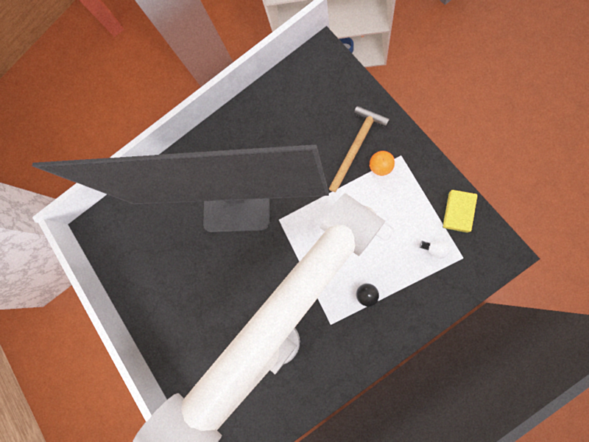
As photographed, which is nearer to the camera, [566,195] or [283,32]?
[283,32]

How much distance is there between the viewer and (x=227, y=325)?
3.775 ft

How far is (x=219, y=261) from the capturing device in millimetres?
1190

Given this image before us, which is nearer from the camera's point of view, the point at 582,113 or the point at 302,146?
the point at 302,146

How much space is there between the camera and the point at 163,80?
234.8 cm

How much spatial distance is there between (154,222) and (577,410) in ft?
6.628

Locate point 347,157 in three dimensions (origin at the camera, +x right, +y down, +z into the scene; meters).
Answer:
(0.167, -0.199, 1.158)

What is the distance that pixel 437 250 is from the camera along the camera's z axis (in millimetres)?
1048

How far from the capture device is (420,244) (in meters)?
1.072

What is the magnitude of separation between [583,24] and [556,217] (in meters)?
1.080

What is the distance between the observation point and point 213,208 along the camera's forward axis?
47.82 inches

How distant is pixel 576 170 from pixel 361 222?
174.0 centimetres

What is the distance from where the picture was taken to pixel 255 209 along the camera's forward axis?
1191mm

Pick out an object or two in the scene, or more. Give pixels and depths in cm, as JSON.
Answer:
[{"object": "monitor", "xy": [205, 180], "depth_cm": 91.4}, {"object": "hammer", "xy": [357, 142], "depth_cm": 116.1}, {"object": "sponge", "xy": [459, 211], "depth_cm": 106.9}, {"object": "ball", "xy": [367, 295], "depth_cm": 103.7}]

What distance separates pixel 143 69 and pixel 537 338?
250.5 cm

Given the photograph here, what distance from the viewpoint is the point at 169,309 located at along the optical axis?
3.899 feet

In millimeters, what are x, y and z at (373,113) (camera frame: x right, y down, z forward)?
(250, -340, 1171)

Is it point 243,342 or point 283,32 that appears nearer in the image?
point 243,342
